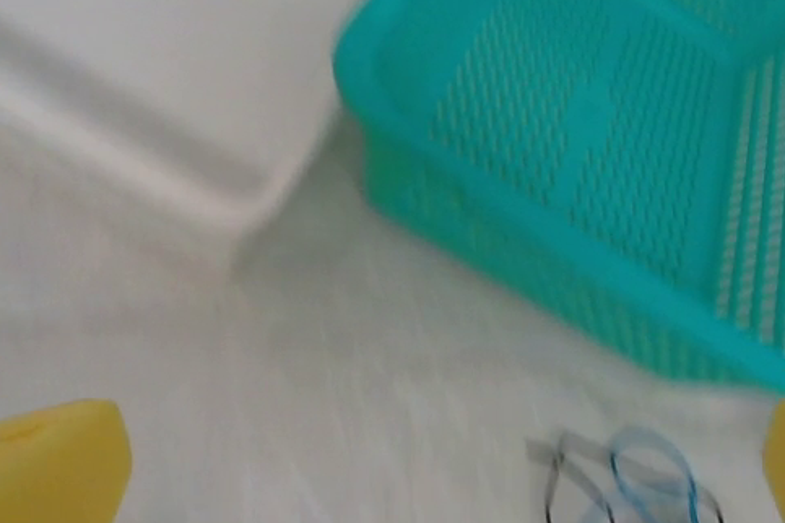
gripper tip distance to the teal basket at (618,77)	0.365 m
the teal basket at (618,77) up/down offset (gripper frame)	down 0.044 m
